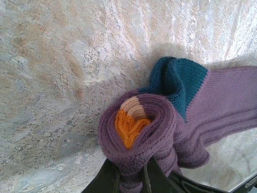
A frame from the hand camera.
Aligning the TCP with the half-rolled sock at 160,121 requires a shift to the right.
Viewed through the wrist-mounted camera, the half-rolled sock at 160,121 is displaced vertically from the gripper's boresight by 0.026 m up.
